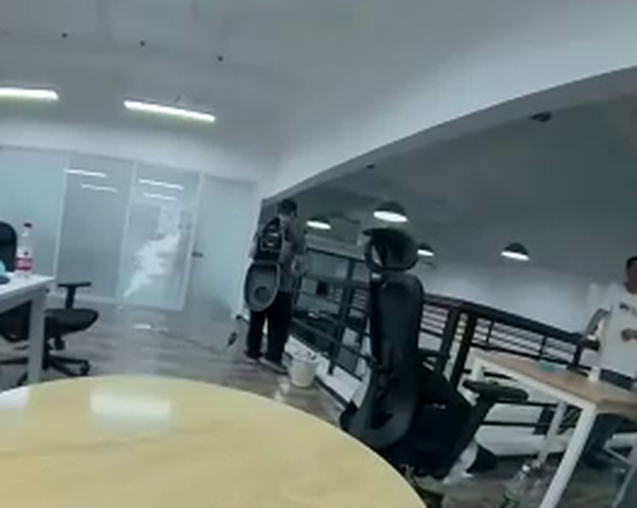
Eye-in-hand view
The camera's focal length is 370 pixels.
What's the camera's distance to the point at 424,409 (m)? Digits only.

1.2

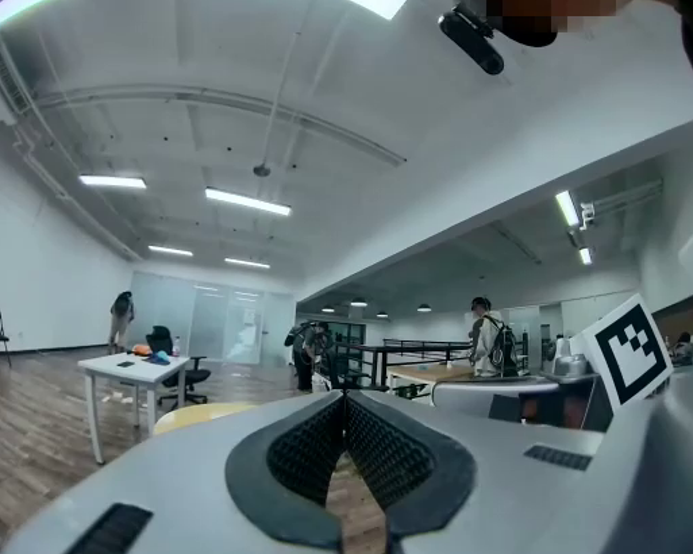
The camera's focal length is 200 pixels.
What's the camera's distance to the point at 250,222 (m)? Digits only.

4.8

